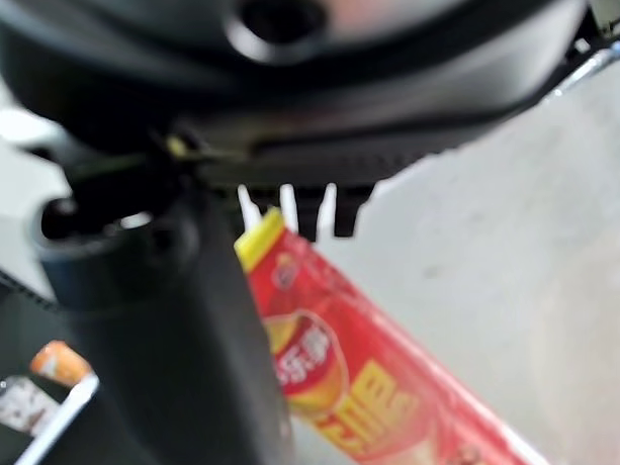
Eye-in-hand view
> Estimate, in the real 3D scene, the distance from the surface at (416, 281) to the surface at (500, 166). Give it in centimetres. A rough figure will do.
22 cm
> Estimate, in the real 3D scene, the distance from the surface at (184, 382) to the surface at (384, 27). Give it in centimetres. A rough figure will do.
8 cm
> Estimate, in the real 3D scene, the distance from the surface at (507, 338) to the surface at (477, 445). Give it in centimetres. A rough figure will do.
17 cm
